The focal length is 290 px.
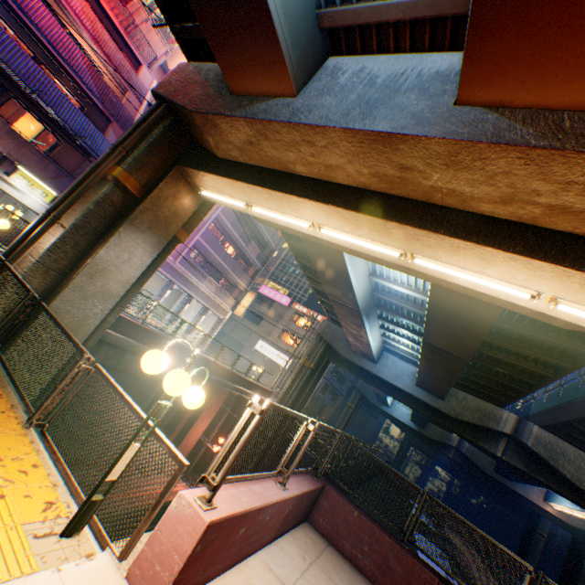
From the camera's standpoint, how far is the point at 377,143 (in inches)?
206

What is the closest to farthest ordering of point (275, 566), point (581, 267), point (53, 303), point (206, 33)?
point (581, 267) → point (275, 566) → point (206, 33) → point (53, 303)

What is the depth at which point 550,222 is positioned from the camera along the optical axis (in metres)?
4.63

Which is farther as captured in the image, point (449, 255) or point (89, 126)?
point (89, 126)

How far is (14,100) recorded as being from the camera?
1566 cm

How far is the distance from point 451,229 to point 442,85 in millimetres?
2467

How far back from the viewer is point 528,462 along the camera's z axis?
64.9 feet

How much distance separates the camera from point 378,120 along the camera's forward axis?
516 cm

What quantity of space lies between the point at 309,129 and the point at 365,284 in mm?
9998

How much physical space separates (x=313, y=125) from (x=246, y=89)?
265 cm

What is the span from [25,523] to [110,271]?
7.40 m

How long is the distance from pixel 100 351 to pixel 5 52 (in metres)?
15.2

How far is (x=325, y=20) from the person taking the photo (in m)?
6.00

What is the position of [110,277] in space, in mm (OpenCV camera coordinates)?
(-5665, -468, 9086)

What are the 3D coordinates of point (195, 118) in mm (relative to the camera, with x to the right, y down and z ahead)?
(-2607, -4663, 7832)

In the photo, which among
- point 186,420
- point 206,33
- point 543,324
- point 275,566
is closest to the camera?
point 275,566

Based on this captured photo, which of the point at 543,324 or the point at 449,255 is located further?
the point at 543,324

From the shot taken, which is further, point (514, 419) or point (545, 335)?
point (514, 419)

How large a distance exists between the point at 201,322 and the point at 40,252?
2433 centimetres

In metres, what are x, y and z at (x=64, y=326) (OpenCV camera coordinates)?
(-4.07, 0.61, 5.22)

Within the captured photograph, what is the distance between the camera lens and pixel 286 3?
539 cm

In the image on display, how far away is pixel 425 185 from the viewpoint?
539cm

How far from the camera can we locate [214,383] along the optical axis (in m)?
19.3
